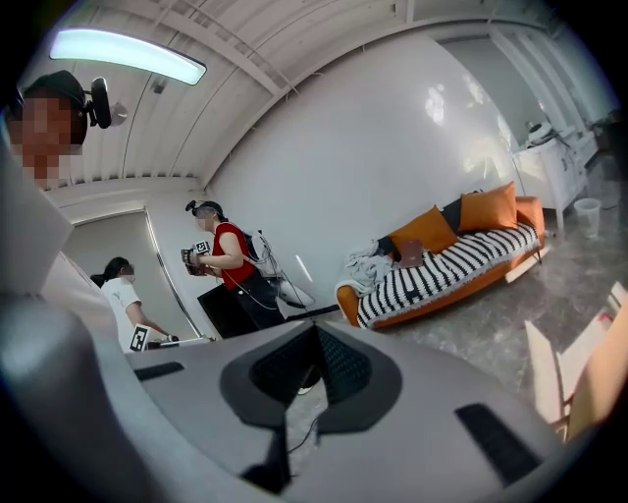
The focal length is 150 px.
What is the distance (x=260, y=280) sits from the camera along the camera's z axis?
0.95 m

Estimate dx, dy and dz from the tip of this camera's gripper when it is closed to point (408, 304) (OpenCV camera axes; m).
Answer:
(0.590, 0.285, 0.709)

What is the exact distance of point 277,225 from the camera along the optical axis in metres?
1.76

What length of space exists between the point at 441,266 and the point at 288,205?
5.034 ft

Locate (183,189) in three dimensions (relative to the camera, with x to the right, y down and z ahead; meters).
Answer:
(-1.985, -0.915, 1.680)

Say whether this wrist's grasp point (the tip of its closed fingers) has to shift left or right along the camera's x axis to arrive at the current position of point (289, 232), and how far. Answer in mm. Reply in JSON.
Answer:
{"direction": "left", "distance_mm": 299}

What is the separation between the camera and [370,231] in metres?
1.40

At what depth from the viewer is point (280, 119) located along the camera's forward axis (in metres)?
1.39

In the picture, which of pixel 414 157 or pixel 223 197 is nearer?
pixel 414 157

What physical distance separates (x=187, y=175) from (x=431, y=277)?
3122 millimetres

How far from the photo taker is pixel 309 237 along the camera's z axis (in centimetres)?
165.1

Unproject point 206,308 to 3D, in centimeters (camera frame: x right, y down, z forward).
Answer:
(-99.6, 53.4, 112.1)

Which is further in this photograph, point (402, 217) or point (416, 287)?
point (402, 217)

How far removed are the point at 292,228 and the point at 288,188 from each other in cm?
46.1

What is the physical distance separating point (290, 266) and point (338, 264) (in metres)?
0.61

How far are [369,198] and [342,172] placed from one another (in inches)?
14.41

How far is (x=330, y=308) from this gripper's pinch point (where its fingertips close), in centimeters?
184.8

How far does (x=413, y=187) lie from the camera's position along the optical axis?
1143 millimetres

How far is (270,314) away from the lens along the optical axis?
0.90 metres

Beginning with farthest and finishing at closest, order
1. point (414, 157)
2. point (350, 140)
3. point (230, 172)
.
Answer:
point (230, 172) > point (350, 140) > point (414, 157)

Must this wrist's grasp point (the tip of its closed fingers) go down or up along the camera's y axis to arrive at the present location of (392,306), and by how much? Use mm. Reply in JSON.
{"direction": "down", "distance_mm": 303}

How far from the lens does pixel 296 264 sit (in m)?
1.81

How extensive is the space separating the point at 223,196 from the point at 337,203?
1.76 m

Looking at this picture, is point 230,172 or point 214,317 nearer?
point 214,317

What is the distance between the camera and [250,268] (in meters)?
0.92

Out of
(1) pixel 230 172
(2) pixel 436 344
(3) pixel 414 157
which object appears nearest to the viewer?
(2) pixel 436 344

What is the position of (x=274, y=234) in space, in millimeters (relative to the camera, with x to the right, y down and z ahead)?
(-522, -201, 1809)
